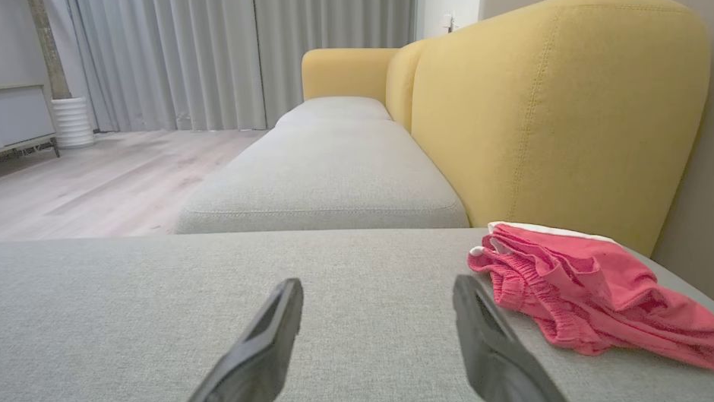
In the actual world, the red garment at [592, 300] is how far from the spot at pixel [461, 106]? (in millimetres) A rough figure will do. Number only.

694

Quick sanity check: the red garment at [592, 300] more than 100 millimetres out from the camera? Reply YES or NO.

YES

What's the z-distance of the spot at pixel [63, 361] from the camera? (in millimetres) A rough figure will do. Number only.

250

Where along the depth axis is the spot at pixel [260, 117], counting from the camera? (in millimetres) A rough figure will do. Number only.

3858

Guess how far the spot at pixel [55, 18] is from the lens. (in millimetres) A rough figure will do. Number only.

3314

Guess how far the spot at pixel [671, 371] is from the lens. (in millimetres) A rough figure will do. Number only.

235

Range to the spot at pixel [644, 362]? (in millimetres) A rough figure will do. Number only.

243

